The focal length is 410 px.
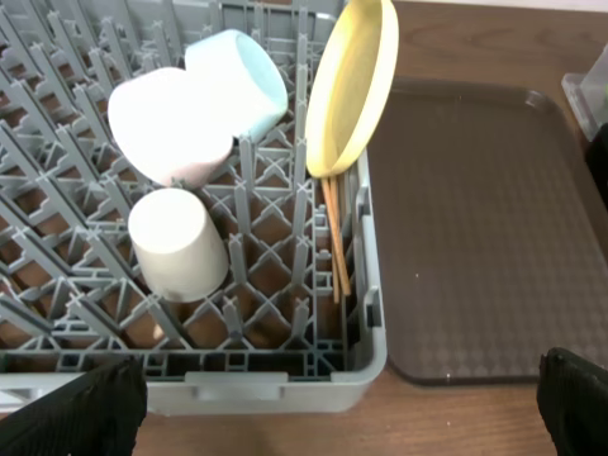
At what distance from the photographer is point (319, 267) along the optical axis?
41.3 centimetres

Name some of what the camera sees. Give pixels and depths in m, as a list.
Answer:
- plate (351, 81): 0.429 m
- rack (3, 267): 0.386 m

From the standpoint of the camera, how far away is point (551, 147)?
0.531 metres

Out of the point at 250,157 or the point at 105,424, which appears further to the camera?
the point at 250,157

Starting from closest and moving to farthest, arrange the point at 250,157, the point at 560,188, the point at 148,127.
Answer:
the point at 148,127, the point at 250,157, the point at 560,188

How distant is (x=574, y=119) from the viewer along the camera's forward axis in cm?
56.1

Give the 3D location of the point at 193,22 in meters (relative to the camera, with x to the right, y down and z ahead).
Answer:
(-0.146, -0.274, 0.557)

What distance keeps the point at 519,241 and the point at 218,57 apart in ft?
1.236

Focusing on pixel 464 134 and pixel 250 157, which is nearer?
pixel 250 157

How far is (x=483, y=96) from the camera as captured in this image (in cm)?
56.6

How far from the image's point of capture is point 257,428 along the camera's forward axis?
0.346m

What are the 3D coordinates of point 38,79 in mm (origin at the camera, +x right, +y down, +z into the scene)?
(-324, -182, 525)

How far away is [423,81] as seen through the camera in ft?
1.846

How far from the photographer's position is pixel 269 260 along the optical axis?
415 mm

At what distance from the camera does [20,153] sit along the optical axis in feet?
1.338

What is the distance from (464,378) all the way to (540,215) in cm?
22.7

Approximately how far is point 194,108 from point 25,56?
28.2 centimetres

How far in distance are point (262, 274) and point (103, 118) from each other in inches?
9.79
